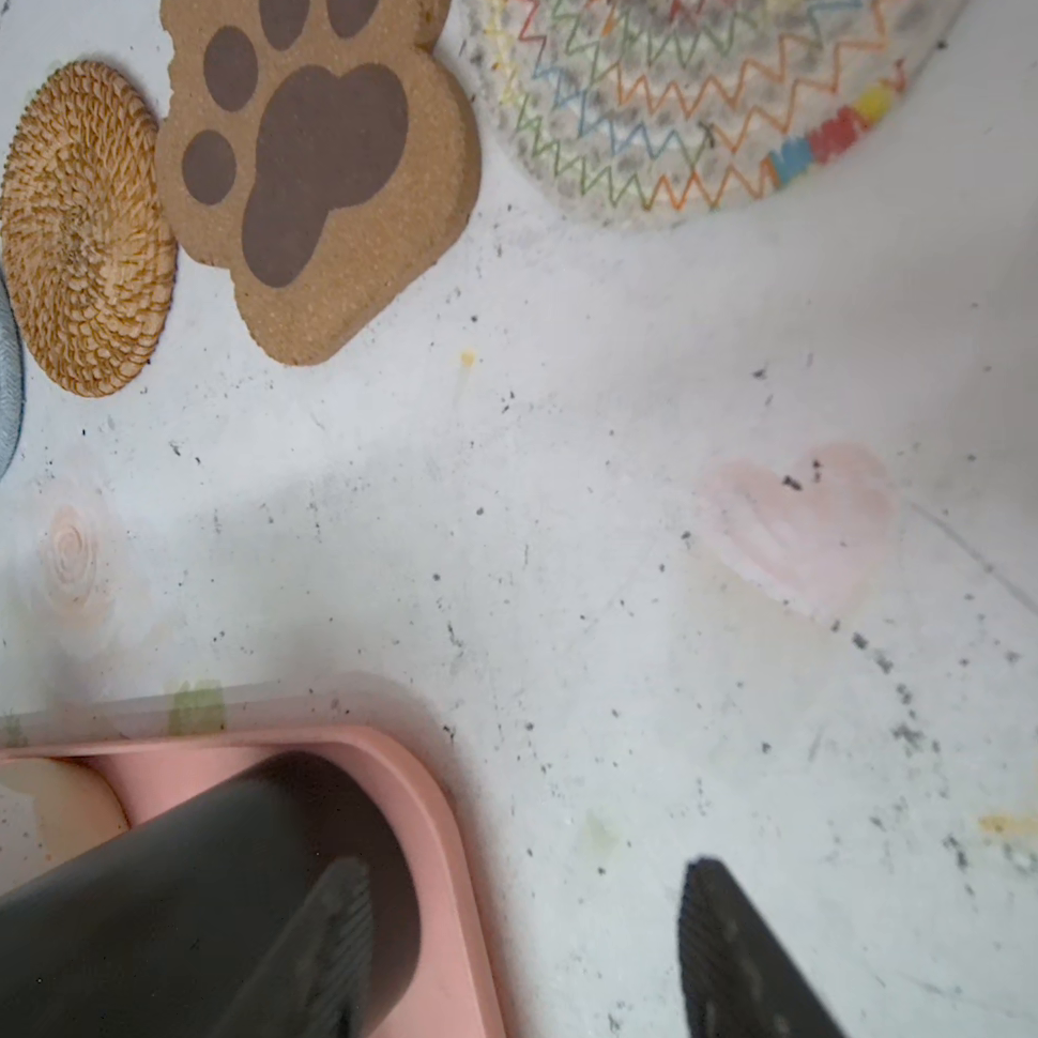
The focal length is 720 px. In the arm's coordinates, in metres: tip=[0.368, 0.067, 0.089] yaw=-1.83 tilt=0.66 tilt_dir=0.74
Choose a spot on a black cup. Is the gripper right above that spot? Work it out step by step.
Black cup: pixel (139, 920)
Where the gripper would land: (704, 696)
Gap right in the picture: about -0.104 m
Gap up in the picture: about -0.046 m
Picture right, in the arm's axes = (cos(yaw), sin(yaw)) = (cos(-1.83), sin(-1.83)) = (-0.256, -0.967)
Picture up, in the arm's axes = (-sin(yaw), cos(yaw)) = (0.967, -0.256)
Move = gap right * picture right + gap up * picture up = -0.104 * (-0.256, -0.967) + (-0.046) * (0.967, -0.256) = (-0.018, 0.112) m
Goal = tip + move = (0.368, 0.067) + (-0.018, 0.112) = (0.350, 0.179) m
Distance to move = sqrt((-0.018)^2 + 0.112^2) = 0.113 m
Lined up (within 0.02 m)? 0.113 >= 0.02, so no
